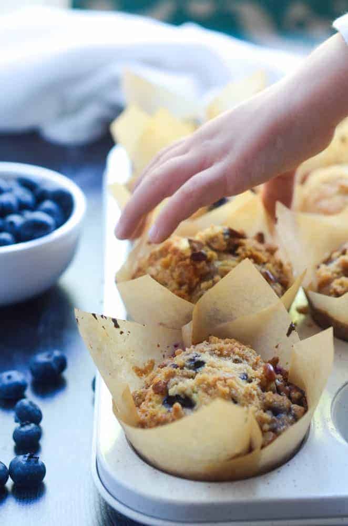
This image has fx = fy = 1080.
Q: Using depth, how far is the loose blueberry near x=47, y=365 from the blueberry muffin near x=221, y=382? A rough figure will do.
A: About 10 cm.
Q: Tell me the distance from the viewpoint to the loose blueberry near x=47, y=365. A rough figure will do.
A: About 50 cm.
Q: Depth estimate for the blueberry muffin near x=221, y=382, please. A rough figure will do.
A: About 43 cm.
Q: Distance of the spot at pixel x=202, y=250 from the lens? A rough figure will do.
A: About 51 cm.
Q: does the spot at pixel x=340, y=258 exceed 70 cm in distance from the camera
True or false?
A: False.
